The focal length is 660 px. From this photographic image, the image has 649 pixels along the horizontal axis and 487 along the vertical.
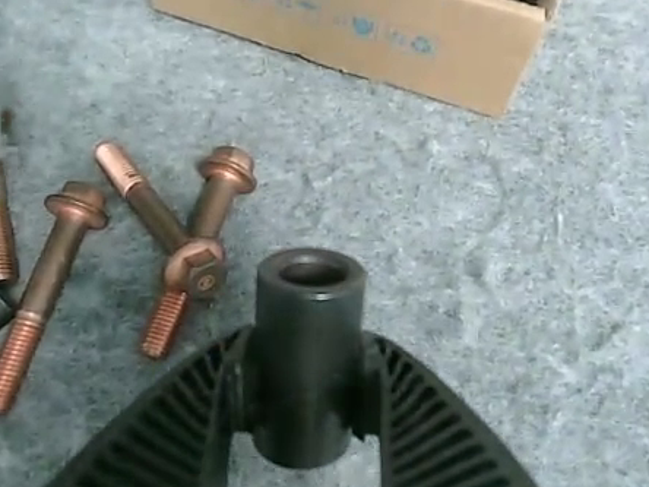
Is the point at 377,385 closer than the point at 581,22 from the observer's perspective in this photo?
Yes

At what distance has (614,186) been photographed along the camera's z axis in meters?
0.243

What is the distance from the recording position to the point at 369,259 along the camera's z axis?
8.75 inches

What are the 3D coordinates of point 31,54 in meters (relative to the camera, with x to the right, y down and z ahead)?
(-0.116, -0.075, 0.263)

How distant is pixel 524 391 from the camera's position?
0.661 feet

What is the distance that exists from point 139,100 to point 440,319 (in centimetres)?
14.1

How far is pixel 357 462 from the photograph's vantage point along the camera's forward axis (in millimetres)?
189

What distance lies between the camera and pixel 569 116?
259mm

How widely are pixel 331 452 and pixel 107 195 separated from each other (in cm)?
14.2

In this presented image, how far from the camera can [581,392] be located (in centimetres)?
20.2

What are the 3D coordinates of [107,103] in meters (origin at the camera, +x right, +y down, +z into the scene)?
(-0.083, -0.054, 0.252)

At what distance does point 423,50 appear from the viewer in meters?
0.240

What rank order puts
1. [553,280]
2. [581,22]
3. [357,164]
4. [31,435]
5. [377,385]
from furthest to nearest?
[581,22], [357,164], [553,280], [31,435], [377,385]

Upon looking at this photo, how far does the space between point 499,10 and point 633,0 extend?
121mm

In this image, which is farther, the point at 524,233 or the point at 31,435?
the point at 524,233

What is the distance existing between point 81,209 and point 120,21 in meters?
0.102

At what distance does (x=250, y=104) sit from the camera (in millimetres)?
255
